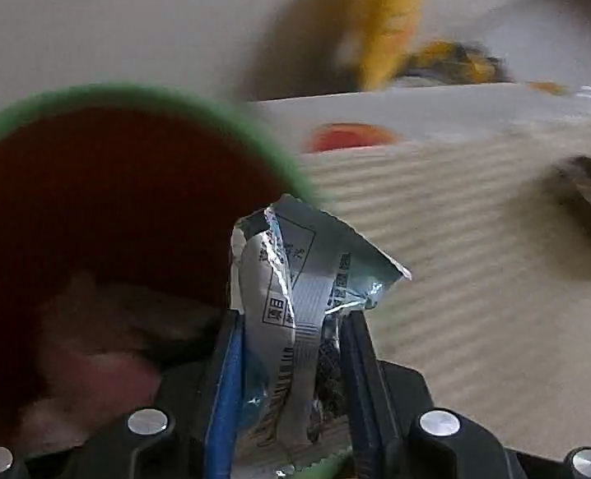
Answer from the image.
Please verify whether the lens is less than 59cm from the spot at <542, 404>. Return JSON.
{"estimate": true}
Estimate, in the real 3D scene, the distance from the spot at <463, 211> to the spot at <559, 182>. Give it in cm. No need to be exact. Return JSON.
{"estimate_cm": 9}
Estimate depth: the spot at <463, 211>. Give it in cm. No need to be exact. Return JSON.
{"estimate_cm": 30}
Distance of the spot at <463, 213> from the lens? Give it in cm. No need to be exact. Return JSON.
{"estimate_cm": 30}
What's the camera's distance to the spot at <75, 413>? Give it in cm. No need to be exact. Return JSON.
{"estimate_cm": 27}
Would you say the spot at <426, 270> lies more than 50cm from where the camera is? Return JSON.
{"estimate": false}
